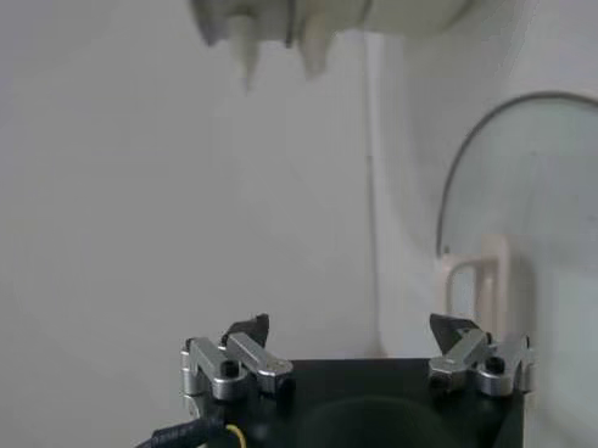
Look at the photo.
Operator: Camera-to-point at (23, 240) range? Answer in centimetres. Digits only.
Robot: 65.1
Operator: camera-to-point at (27, 207) minus camera-to-point at (502, 126)? Answer in centimetres. Digits only.
Robot: 36.1
Operator: I want to know how far the point at (87, 286) is from the camera. Answer in centimetres. Digits only.
Robot: 66.5
Operator: From the point at (352, 382), how far is the point at (87, 286)? Answer in centimetres. Digits only.
Robot: 62.2
Operator: Could you estimate how far the point at (251, 268) is from the camera? Answer in centimetres. Digits only.
Robot: 67.4
Operator: For the point at (352, 382) and the point at (437, 167), which is farther from the camera?
Robot: point at (437, 167)
